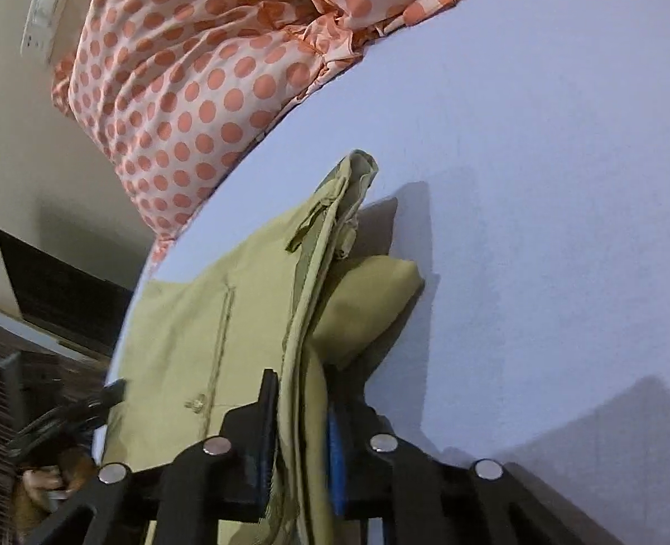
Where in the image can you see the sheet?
(552, 209)

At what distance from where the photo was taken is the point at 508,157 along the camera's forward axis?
11.2cm

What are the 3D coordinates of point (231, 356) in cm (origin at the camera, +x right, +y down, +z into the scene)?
(-5.4, 4.4, 17.0)

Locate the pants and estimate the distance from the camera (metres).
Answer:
[211,332], 0.194 metres

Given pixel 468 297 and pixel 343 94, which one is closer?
pixel 468 297

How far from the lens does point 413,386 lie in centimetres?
10.3

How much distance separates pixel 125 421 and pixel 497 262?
0.928 feet

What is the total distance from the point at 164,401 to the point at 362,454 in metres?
0.175

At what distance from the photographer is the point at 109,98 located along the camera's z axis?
15.76 inches

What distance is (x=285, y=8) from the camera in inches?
13.78

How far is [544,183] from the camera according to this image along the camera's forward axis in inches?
3.80

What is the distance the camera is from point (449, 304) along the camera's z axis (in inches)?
4.23

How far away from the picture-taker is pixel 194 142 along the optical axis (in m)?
0.387

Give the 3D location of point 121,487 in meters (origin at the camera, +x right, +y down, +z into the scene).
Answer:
(-0.046, 0.047, 0.053)

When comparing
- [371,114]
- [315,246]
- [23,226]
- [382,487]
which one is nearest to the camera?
[382,487]

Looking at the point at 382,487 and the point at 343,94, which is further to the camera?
the point at 343,94

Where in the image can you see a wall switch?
[44, 22]

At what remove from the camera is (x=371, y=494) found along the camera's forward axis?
0.063m

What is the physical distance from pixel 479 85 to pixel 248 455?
0.582ft

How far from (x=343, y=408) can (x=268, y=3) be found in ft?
1.543
